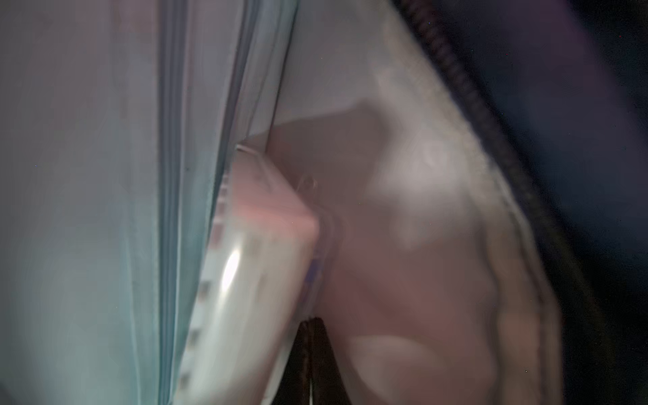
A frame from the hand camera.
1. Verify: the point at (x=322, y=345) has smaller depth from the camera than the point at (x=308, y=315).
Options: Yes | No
Yes
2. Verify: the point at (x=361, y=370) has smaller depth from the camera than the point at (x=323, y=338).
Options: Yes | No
No
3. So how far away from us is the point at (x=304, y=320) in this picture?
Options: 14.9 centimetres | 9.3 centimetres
9.3 centimetres
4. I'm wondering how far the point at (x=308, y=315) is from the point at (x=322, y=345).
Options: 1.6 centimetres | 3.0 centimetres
3.0 centimetres
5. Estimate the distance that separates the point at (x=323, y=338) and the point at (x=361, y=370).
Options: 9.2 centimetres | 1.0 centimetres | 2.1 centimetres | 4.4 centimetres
4.4 centimetres
